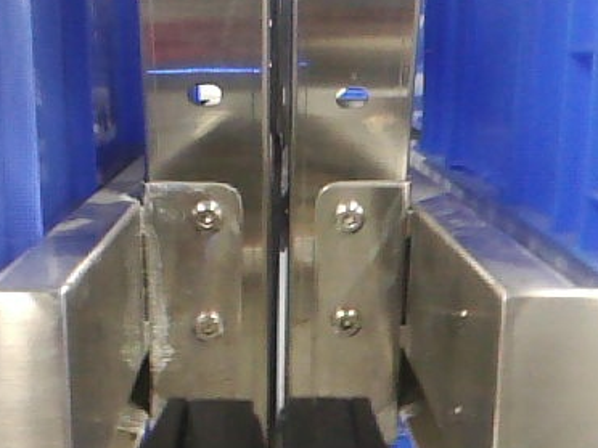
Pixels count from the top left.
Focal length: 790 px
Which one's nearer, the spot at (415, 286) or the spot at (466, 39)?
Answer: the spot at (415, 286)
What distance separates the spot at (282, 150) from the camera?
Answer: about 32.2 centimeters
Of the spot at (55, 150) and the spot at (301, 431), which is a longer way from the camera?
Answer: the spot at (55, 150)
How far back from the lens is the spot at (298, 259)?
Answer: about 33.7 centimeters
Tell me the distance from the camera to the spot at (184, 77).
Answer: about 30.5 centimeters
